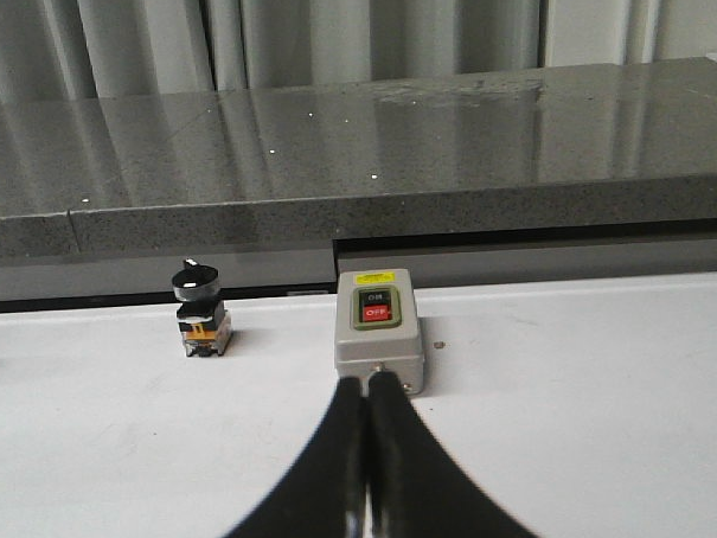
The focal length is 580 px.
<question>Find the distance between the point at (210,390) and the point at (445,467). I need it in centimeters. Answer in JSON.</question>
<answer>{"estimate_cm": 37.1}</answer>
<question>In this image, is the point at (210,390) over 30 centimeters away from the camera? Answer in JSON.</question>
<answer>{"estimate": true}</answer>
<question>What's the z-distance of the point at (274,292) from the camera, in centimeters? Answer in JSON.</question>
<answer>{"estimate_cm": 55.1}</answer>
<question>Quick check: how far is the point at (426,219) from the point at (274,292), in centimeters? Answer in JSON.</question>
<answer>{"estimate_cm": 16.1}</answer>
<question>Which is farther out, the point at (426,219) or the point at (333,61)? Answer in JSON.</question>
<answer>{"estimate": "point at (333,61)"}</answer>
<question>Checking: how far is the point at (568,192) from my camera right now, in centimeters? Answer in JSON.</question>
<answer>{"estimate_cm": 48.2}</answer>
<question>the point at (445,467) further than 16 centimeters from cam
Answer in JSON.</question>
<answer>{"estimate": false}</answer>
